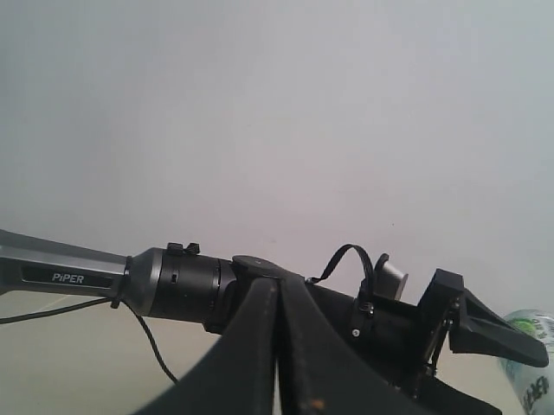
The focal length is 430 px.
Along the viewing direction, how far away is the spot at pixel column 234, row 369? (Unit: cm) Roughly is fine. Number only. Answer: 7
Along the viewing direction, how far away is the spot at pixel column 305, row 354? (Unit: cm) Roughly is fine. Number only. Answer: 8
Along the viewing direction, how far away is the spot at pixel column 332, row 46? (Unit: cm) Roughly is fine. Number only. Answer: 66
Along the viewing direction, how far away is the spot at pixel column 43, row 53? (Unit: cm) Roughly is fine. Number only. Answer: 87
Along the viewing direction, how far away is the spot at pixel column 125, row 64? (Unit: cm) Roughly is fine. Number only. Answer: 81
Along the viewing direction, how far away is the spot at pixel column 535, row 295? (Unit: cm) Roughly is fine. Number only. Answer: 63
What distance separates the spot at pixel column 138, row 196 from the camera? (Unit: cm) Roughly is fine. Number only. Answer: 89
